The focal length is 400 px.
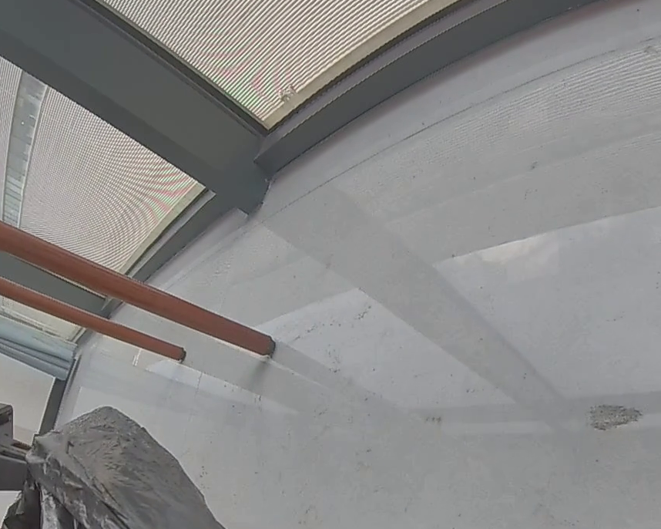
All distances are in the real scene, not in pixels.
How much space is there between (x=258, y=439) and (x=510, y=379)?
32.7cm

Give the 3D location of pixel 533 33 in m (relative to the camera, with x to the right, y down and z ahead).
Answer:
(0.263, -0.341, 0.502)

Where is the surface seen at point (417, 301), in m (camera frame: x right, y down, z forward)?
(0.084, 0.034, 0.382)

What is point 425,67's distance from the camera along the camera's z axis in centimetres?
62.1

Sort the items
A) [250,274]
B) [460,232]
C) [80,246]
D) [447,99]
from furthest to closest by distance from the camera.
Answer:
[80,246]
[250,274]
[447,99]
[460,232]

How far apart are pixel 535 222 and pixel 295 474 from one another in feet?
1.120

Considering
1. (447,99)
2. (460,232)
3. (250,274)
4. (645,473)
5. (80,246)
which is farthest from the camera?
(80,246)

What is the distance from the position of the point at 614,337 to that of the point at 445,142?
1.117ft

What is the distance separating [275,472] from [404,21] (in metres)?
0.718

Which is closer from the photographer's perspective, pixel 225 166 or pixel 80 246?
pixel 225 166

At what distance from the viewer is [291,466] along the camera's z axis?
1.285ft

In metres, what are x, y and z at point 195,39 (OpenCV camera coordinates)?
(-0.280, -0.454, 0.790)

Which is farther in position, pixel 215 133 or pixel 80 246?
pixel 80 246

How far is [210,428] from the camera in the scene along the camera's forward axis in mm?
573

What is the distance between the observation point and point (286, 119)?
0.887 m

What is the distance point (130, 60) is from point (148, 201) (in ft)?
1.687

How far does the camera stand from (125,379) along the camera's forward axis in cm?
110.1

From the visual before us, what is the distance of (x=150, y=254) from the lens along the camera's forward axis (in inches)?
52.96

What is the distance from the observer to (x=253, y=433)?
0.478 m

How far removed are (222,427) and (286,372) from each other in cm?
15.2

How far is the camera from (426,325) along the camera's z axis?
356 mm

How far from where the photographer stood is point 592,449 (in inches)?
7.64

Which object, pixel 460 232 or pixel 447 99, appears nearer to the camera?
pixel 460 232
